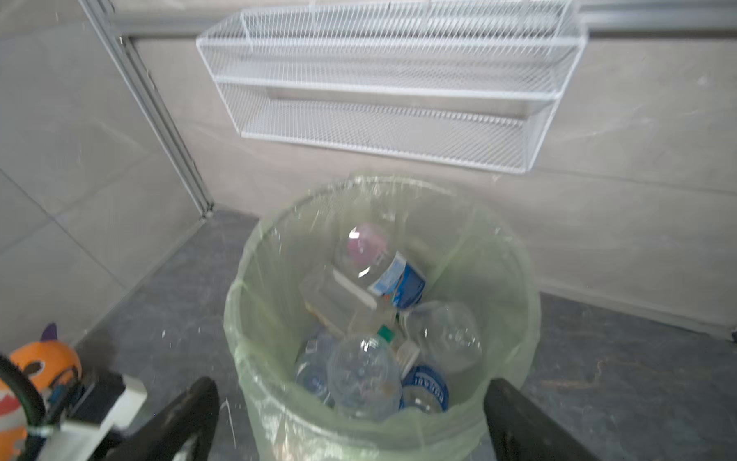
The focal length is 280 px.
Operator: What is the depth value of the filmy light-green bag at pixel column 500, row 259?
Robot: 10.7 inches
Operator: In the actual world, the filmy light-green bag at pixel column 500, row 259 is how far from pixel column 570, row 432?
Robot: 12.4 inches
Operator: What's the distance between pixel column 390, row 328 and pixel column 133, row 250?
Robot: 27.0 inches
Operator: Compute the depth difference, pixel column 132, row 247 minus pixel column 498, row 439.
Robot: 22.0 inches
